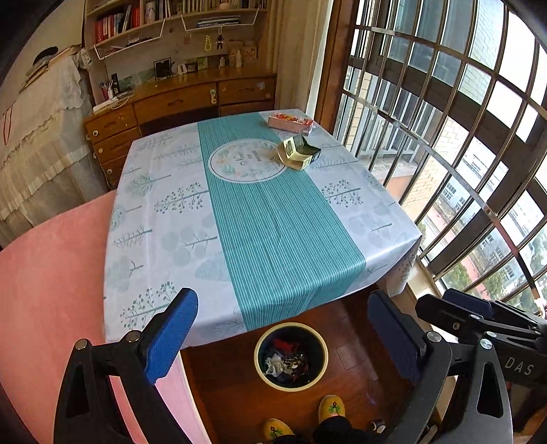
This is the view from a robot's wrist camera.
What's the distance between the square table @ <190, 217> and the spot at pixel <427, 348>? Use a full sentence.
Measured in 3D, the distance from the square table @ <190, 217> to the spot at pixel <427, 348> is 42.1cm.
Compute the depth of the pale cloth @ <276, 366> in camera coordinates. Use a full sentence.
Measured from the camera, the pale cloth @ <276, 366> is 67.5cm away.
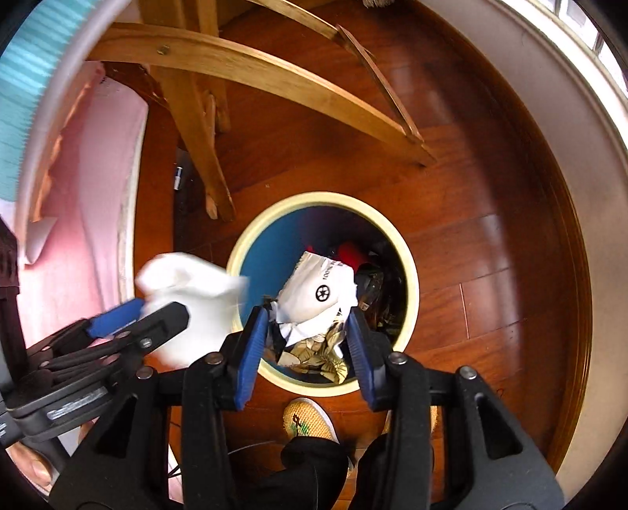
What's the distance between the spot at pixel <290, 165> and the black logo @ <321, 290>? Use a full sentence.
Measured in 3D, the distance from the spot at pixel <290, 165> to the black logo @ <321, 290> is 51.6cm.
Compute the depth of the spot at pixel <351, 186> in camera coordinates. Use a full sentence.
Measured from the camera, the spot at pixel <351, 186> is 52.1cm away.
